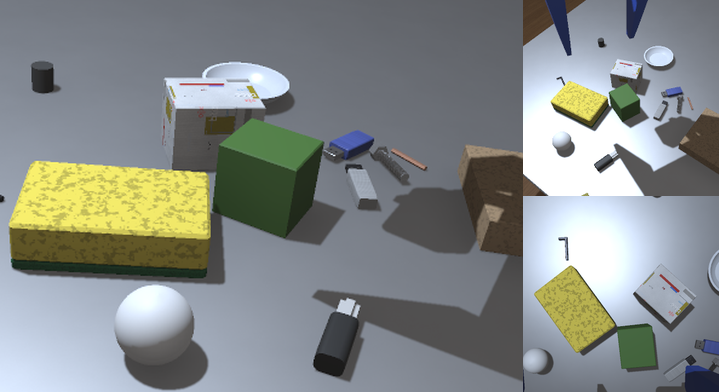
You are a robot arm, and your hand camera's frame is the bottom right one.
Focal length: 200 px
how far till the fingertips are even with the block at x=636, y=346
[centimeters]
14.3 cm.
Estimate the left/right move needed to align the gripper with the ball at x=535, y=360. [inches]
4.1 in left.
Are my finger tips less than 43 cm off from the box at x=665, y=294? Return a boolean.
True
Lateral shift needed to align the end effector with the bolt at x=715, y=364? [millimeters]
169 mm right.
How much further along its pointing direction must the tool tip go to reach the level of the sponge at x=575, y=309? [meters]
0.176 m.
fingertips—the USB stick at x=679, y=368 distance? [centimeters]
22.0 cm.
